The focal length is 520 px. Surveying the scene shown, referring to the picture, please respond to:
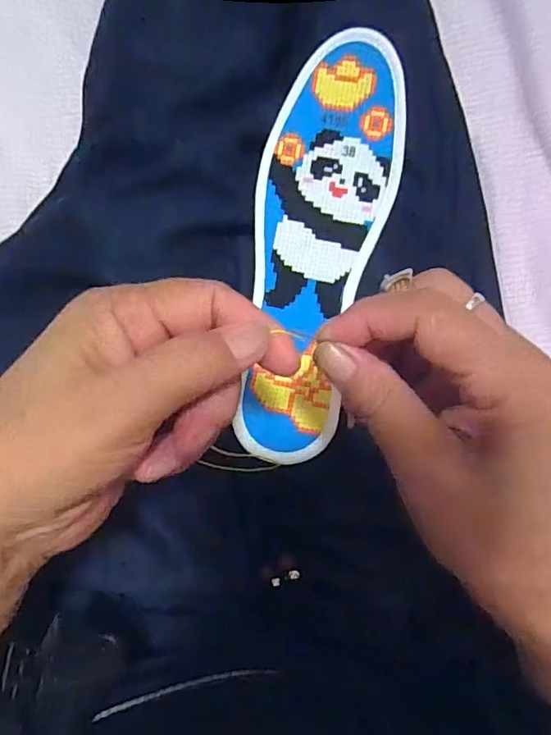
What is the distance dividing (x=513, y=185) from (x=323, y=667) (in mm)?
337

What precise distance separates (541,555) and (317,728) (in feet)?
0.54

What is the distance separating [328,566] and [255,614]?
0.05 metres

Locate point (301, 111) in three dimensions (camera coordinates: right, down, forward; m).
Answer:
(0.014, -0.141, 0.288)

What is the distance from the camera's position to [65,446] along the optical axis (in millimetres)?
148

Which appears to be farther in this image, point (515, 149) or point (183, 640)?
point (515, 149)

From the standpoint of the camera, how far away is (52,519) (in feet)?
0.53

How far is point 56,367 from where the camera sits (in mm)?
157

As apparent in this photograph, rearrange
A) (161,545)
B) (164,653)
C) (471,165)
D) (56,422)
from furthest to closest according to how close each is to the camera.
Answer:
(471,165)
(161,545)
(164,653)
(56,422)

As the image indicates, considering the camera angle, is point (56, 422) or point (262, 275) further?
point (262, 275)

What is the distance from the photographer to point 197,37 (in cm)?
30.2

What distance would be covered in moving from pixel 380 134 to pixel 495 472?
0.658 feet

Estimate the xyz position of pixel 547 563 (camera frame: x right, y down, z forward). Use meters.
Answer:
(0.085, 0.061, 0.164)

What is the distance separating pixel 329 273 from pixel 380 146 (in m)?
0.07

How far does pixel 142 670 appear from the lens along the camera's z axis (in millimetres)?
247

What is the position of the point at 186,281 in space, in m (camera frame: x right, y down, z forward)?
(-0.031, -0.030, 0.184)

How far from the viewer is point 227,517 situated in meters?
0.30

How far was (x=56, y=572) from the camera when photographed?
25.4 centimetres

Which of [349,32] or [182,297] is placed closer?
[182,297]

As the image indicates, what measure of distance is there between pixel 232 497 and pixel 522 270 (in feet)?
0.85

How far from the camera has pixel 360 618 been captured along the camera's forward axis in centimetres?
27.5

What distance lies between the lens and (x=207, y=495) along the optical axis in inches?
11.72

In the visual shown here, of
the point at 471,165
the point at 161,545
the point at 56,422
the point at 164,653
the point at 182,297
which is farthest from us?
the point at 471,165
